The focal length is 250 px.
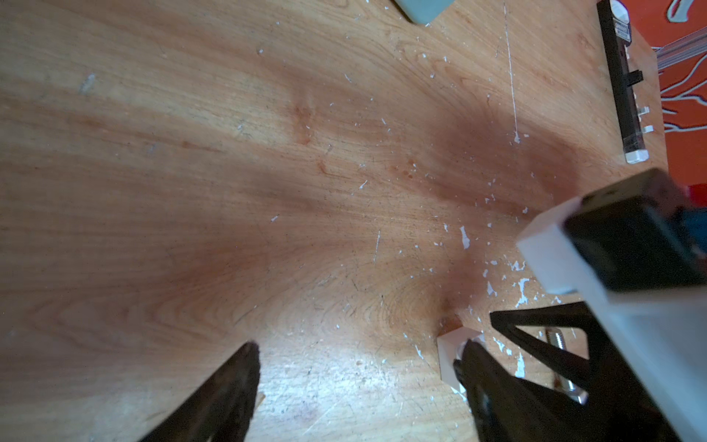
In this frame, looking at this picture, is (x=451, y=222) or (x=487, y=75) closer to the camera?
(x=451, y=222)

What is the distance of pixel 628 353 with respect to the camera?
0.090 m

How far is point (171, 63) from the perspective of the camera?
0.133m

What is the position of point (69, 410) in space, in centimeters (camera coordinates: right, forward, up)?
(-12.2, 10.5, -7.8)

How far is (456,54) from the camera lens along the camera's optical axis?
0.245 meters

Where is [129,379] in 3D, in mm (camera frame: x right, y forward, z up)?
(-105, 114, -71)

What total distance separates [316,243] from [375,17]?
0.583 ft

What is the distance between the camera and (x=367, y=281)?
0.175m

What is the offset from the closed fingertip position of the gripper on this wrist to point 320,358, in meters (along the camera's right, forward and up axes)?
(-0.023, 0.059, -0.034)

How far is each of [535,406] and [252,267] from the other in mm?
133

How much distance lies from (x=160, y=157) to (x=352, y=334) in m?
0.148

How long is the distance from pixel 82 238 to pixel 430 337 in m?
0.216

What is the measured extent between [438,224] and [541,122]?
21.9 cm

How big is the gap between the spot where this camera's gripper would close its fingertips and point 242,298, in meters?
0.078

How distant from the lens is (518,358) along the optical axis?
0.241m

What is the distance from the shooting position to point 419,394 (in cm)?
18.5

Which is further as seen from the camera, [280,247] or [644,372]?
[280,247]

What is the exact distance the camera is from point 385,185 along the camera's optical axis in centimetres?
19.0

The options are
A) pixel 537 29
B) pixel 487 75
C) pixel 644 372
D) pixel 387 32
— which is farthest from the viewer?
pixel 537 29

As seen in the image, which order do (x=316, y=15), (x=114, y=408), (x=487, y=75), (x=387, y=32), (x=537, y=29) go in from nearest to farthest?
(x=114, y=408)
(x=316, y=15)
(x=387, y=32)
(x=487, y=75)
(x=537, y=29)

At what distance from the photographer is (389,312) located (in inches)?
7.11

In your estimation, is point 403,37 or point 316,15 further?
point 403,37

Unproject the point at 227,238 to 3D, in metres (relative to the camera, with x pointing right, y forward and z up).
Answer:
(-0.073, 0.138, -0.013)

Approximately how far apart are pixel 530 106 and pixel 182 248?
371mm

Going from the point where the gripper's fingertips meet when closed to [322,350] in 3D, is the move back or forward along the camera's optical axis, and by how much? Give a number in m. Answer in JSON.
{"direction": "forward", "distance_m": 0.060}

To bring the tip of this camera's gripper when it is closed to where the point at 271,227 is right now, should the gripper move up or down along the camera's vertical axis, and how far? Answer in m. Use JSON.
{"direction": "up", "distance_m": 0.043}

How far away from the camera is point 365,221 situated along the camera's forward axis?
0.179 metres
